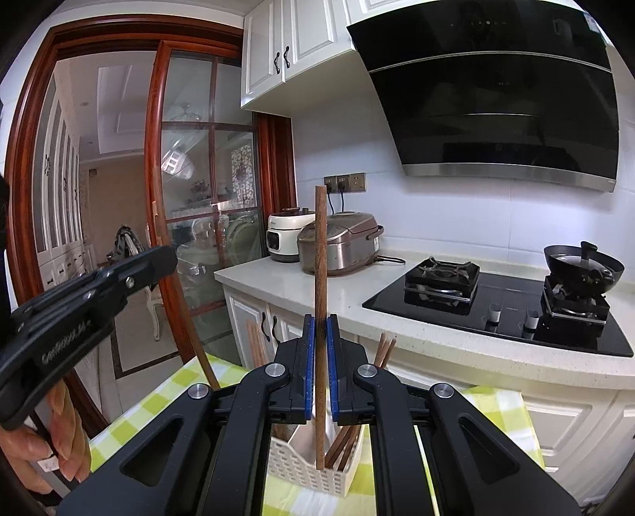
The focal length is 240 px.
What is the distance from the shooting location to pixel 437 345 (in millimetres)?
440

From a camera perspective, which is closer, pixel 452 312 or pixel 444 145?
pixel 452 312

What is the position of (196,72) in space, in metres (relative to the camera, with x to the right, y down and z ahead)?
(-0.684, -1.056, 0.926)

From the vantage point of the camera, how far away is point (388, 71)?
0.605 metres

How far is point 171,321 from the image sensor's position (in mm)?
1055

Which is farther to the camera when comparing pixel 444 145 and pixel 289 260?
pixel 289 260

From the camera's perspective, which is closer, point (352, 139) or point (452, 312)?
point (452, 312)

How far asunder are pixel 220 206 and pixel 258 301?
0.651 meters

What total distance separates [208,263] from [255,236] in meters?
0.360

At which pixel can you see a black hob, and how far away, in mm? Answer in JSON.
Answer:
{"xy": [496, 306], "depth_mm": 462}

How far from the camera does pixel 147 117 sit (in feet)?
2.657

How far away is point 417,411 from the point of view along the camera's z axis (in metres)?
0.065

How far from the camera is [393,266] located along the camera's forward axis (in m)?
0.973

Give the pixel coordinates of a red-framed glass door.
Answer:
(191, 199)

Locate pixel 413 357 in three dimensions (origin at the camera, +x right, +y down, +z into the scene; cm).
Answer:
(21.8, 21.7, 50.5)

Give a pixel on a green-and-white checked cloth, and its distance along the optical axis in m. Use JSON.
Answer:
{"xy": [167, 397], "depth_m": 0.418}

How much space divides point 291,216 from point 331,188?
1.016ft

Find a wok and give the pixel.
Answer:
(584, 266)

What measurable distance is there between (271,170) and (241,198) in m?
0.251

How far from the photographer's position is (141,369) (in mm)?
1459

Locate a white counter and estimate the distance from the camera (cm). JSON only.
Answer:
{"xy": [337, 294], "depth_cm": 74.7}

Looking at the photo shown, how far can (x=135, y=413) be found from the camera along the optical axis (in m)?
0.345
